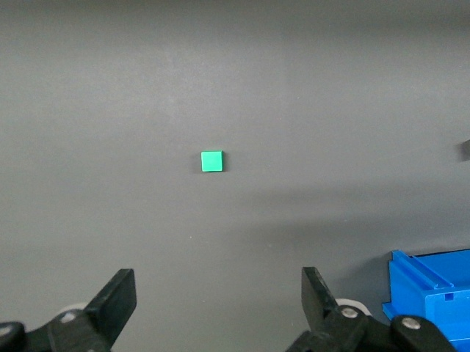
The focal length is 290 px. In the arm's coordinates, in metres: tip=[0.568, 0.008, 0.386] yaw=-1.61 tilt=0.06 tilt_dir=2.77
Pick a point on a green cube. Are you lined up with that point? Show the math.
Green cube: at (211, 158)
Spot straight below the gripper: (236, 182)
Offset right in the picture ≈ -0.043 m
Offset up in the picture ≈ 0.050 m
Picture right, in the arm's axes = (cos(yaw), sin(yaw)) = (cos(-1.61), sin(-1.61)) = (-0.039, -0.999)
Picture up, in the arm's axes = (-sin(yaw), cos(yaw)) = (0.999, -0.039)
Move = offset right × picture right + offset up × picture up = -0.043 × (-0.039, -0.999) + 0.050 × (0.999, -0.039) = (0.052, 0.041) m
Target = tip + move = (0.568, 0.008) + (0.052, 0.041) = (0.620, 0.049) m
Length of the move = √(0.052² + 0.041²) = 0.066 m
Lined up (within 0.02 m)? 0.066 ≥ 0.02, so no
